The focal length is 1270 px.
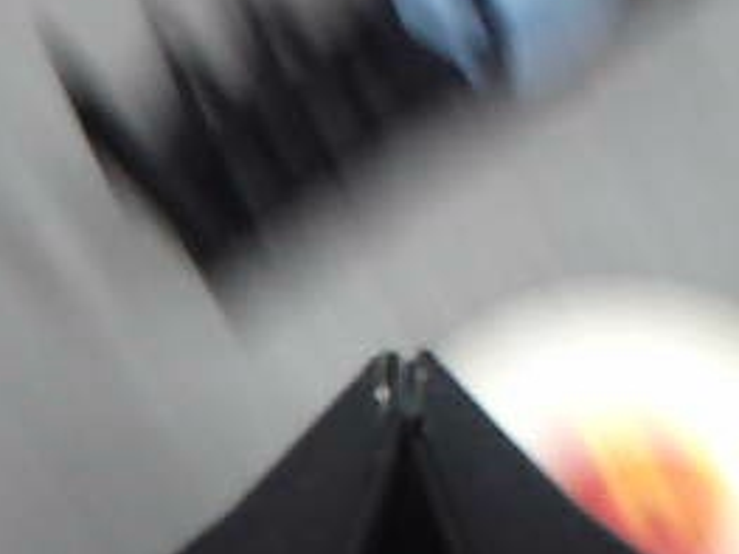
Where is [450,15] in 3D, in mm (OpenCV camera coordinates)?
(43, -137, 659)

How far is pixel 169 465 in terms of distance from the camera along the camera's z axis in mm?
555

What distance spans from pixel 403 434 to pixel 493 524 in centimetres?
1.8

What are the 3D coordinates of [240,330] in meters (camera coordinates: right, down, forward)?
(-0.059, 0.024, 0.592)

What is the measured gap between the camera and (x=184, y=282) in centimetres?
61.2

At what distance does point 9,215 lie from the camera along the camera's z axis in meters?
0.652

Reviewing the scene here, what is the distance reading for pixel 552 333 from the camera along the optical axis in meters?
0.565

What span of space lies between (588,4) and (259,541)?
0.622m

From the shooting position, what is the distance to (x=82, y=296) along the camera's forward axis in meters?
0.614

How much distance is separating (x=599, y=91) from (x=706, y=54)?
6.3 cm

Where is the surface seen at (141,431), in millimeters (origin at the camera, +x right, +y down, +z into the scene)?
(-98, 66, 565)

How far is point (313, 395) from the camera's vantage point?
1.860ft

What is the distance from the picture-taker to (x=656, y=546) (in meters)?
0.498

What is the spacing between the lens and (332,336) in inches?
23.01

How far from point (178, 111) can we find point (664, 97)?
9.88 inches

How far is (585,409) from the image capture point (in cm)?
53.8
